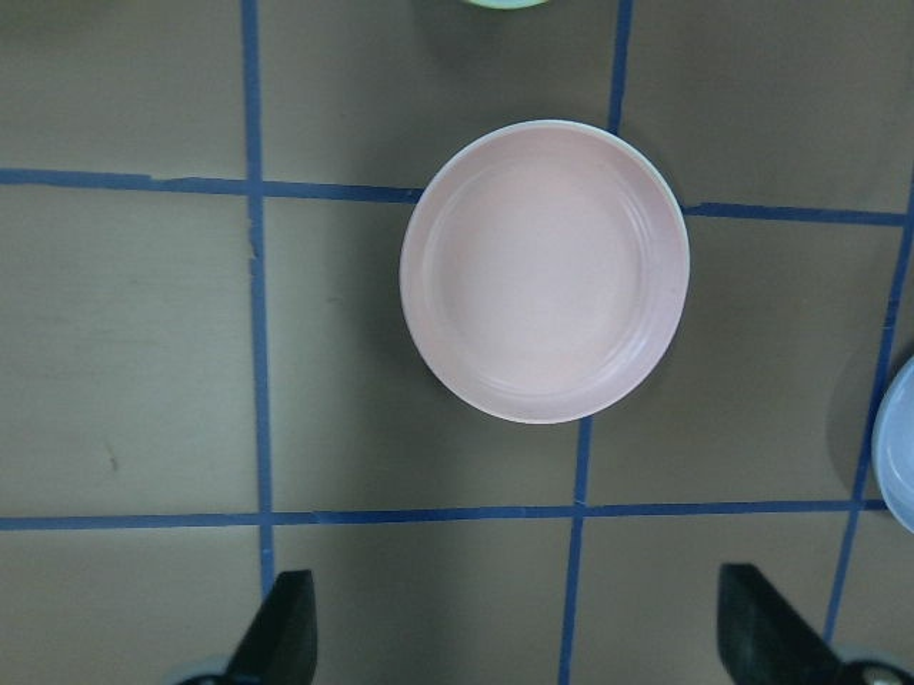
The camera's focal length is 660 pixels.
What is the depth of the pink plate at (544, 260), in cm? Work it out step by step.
Real size ≈ 20.6 cm
Opposite edges: (514, 420), (573, 123)
Size in the image = √((573 - 514)² + (420 - 123)²) = 303 px
Depth = focal length × real size / size in the image = 660 × 20.6 / 303 = 44.9 cm
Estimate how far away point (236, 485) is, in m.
0.49
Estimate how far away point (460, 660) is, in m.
0.55
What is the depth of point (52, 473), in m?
0.47
